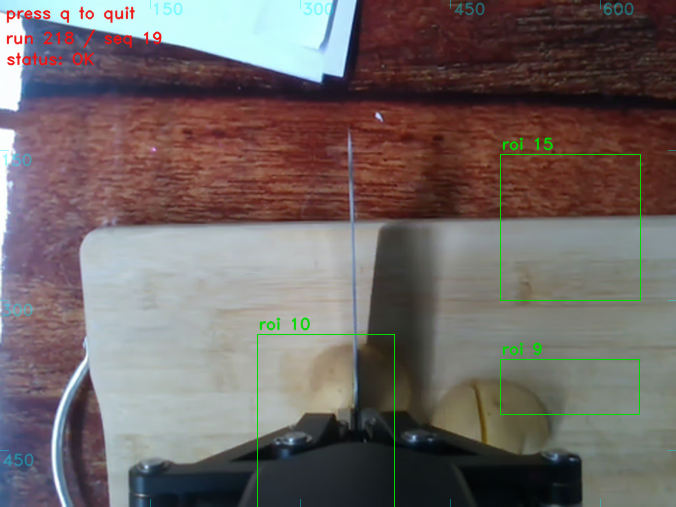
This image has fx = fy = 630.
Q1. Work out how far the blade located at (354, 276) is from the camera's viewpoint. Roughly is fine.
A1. ~29 centimeters

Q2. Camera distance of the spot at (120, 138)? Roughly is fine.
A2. ~31 centimeters

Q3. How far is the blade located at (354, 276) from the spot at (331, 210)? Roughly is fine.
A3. ~4 centimeters

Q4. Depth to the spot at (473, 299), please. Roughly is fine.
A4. ~29 centimeters

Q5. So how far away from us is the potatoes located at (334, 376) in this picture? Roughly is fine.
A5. ~27 centimeters

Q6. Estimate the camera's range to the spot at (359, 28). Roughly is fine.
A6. ~29 centimeters

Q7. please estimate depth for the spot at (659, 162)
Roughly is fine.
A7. ~29 centimeters

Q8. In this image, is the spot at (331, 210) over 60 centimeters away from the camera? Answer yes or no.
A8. No

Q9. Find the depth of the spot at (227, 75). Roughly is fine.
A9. ~30 centimeters

